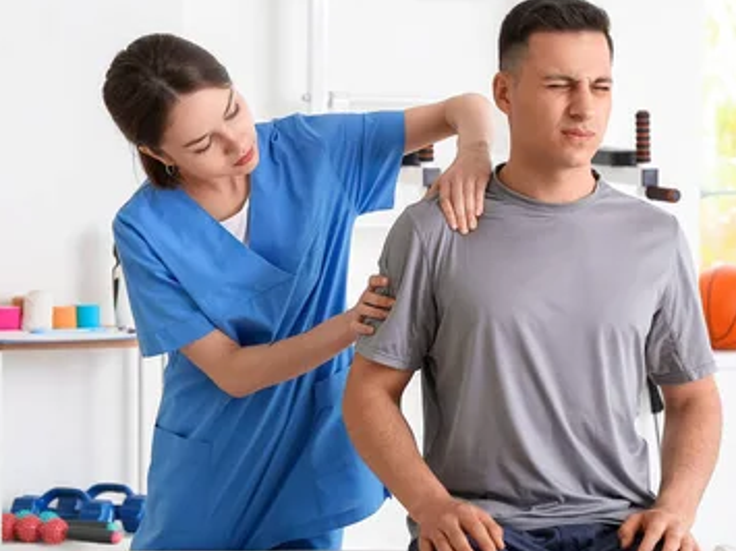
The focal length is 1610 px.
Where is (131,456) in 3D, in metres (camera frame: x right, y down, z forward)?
(-0.51, 0.39, 3.49)

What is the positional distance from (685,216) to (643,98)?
0.30 m

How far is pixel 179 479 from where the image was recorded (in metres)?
2.02

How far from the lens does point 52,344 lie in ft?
10.4

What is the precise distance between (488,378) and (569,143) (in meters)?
0.27

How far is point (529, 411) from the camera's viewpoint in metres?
1.78

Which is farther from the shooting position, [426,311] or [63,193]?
[63,193]

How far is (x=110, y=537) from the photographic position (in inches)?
122

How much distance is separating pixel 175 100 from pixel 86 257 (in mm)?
1638

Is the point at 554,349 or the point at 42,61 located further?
the point at 42,61

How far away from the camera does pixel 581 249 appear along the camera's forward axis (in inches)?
70.3

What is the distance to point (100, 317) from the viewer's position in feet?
11.1

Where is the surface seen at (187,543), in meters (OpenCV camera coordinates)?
(-0.23, 0.34, 2.07)

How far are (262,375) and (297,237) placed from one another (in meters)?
0.21

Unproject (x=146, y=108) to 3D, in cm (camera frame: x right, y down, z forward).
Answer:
(-25, -19, 185)

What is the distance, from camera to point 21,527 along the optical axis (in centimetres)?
316

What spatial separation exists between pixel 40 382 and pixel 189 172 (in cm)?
159

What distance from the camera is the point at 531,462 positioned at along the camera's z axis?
177cm

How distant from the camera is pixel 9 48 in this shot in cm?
339

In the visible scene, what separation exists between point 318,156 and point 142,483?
62.7 inches
